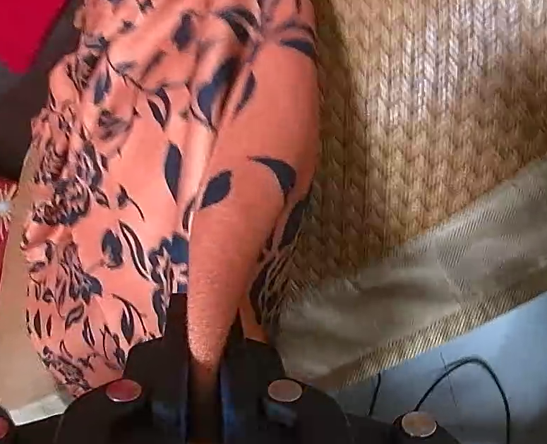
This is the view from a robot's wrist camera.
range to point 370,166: 187 millimeters
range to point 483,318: 189 millimeters
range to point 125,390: 76 millimeters
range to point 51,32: 609 millimeters
